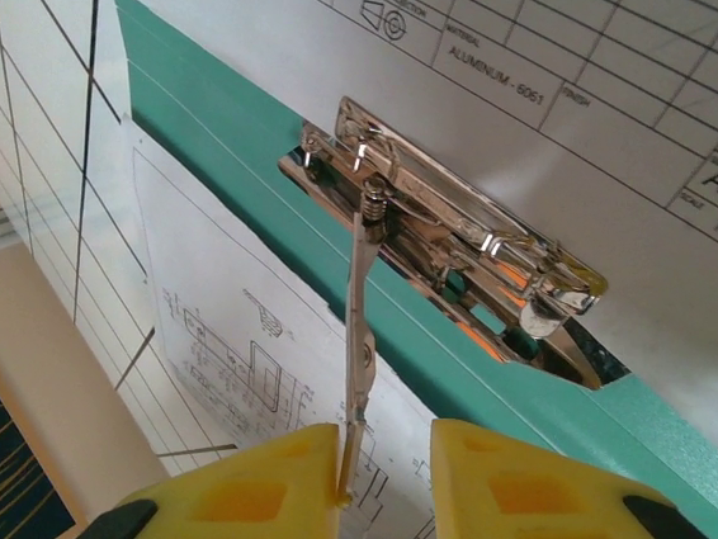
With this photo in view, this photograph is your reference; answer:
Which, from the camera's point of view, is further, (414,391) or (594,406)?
(414,391)

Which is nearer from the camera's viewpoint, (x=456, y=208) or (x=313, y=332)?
(x=456, y=208)

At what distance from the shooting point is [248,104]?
156 mm

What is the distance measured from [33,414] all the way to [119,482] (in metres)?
0.143

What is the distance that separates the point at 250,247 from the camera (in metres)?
0.196

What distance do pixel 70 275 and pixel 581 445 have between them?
1.731 ft

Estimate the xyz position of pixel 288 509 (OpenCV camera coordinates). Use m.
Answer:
(-0.009, 0.030, 0.063)

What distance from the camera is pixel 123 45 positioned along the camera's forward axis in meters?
0.199

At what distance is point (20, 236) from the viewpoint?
64.7cm

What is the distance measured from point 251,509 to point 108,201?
0.285m

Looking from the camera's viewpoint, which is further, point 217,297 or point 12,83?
point 12,83

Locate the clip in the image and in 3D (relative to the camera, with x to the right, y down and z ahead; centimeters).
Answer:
(437, 226), at (1.9, -1.1, 12.2)

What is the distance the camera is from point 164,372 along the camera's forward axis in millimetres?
403

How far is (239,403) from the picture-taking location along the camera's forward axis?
300 mm

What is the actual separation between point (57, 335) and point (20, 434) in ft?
0.429

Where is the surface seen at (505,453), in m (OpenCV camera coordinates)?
(0.022, 0.028, 0.075)

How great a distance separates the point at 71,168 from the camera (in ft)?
1.101

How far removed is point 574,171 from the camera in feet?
0.299
